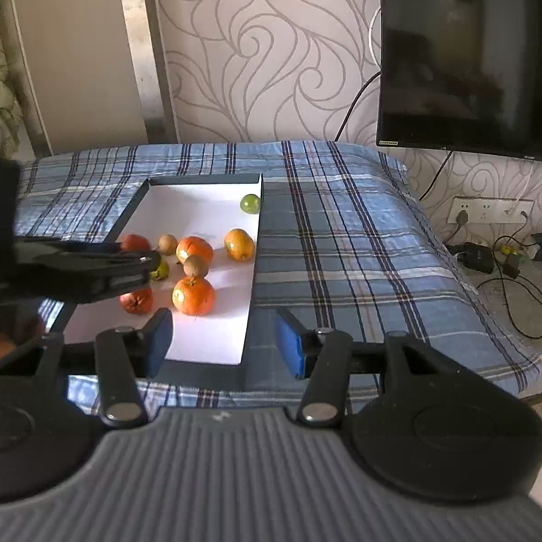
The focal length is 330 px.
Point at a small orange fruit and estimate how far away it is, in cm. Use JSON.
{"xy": [238, 243], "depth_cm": 35.7}
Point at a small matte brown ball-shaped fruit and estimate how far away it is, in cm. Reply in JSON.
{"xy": [196, 267], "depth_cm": 32.4}
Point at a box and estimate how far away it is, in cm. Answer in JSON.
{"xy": [211, 364], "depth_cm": 22.4}
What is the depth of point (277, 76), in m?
0.657
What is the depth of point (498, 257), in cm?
77.6
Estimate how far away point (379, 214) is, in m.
0.418
